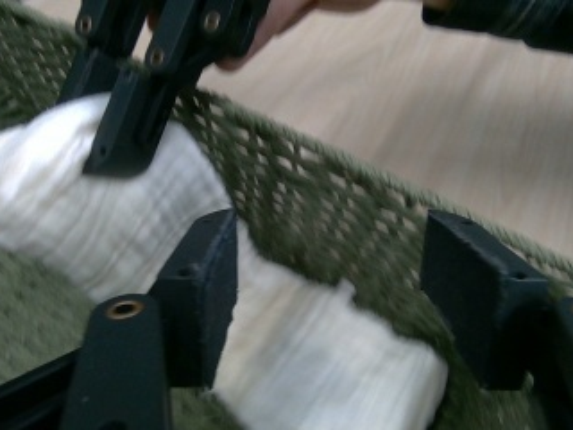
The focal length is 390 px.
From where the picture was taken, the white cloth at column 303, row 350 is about 213 mm away.
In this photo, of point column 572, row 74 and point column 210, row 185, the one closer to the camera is point column 210, row 185.
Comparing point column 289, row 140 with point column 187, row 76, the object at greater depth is point column 289, row 140.
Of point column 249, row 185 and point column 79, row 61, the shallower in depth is point column 79, row 61.
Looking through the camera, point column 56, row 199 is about 136 mm away.
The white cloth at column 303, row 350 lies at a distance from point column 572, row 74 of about 436 mm.
